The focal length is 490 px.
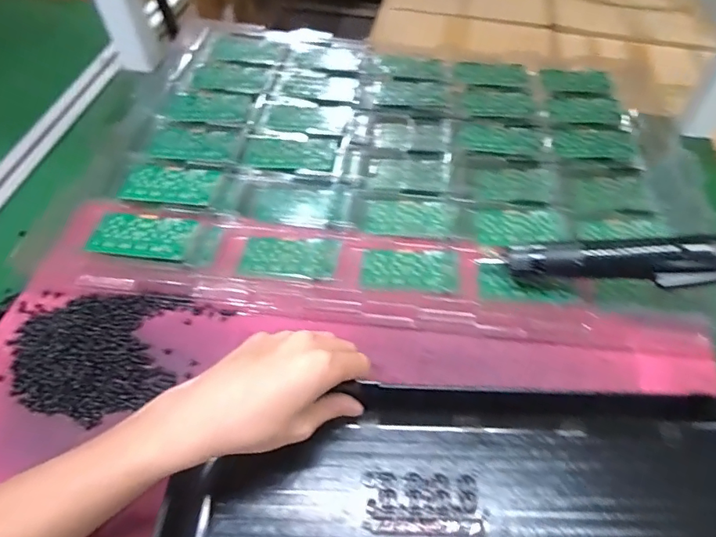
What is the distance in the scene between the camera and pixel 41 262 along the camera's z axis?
49.1 centimetres

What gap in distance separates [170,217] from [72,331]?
0.438 feet

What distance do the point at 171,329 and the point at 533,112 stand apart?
19.29 inches

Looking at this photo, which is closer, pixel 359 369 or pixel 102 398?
pixel 359 369

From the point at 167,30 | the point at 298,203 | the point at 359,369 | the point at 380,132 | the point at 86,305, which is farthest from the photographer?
the point at 167,30

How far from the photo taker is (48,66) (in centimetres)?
119.2

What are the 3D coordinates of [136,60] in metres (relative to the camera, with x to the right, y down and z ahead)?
(-0.293, -0.279, 0.675)

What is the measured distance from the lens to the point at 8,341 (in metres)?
0.435

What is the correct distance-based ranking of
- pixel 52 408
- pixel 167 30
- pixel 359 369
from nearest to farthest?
pixel 359 369
pixel 52 408
pixel 167 30

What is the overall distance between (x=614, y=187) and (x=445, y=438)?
35.8 cm

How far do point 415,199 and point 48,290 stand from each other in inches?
14.11

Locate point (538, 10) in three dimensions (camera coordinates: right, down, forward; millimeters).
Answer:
(604, -856, 1559)

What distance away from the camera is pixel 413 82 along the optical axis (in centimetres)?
64.1

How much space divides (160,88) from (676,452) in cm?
67.1

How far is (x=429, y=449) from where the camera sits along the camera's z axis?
370 millimetres

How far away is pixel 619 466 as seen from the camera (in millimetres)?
358

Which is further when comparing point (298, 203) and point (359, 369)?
point (298, 203)

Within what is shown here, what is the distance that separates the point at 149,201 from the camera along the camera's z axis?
506 mm

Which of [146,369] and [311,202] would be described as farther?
[311,202]

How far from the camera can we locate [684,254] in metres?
0.372

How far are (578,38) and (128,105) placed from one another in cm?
138.5

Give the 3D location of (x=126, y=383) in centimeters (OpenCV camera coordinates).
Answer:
(-18.2, 9.1, 40.5)

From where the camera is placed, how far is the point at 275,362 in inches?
12.79
